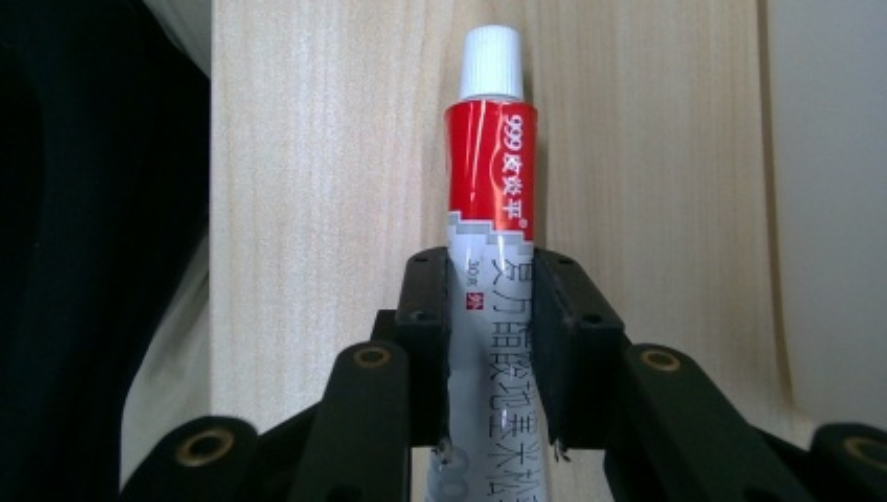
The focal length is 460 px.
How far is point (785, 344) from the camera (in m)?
0.12
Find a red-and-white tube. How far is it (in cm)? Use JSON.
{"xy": [494, 471], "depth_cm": 8.0}
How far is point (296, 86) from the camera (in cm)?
12.0
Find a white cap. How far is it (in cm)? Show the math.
Position in the image: (490, 63)
Edges: (463, 62), (519, 62)
Size in pixels = 519 - 463 = 56 px
Actual size ≈ 1.1 cm
Distance = focal length · actual size / size in pixels = 460 · 1.1 / 56 = 9.0 cm
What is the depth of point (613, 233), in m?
0.12
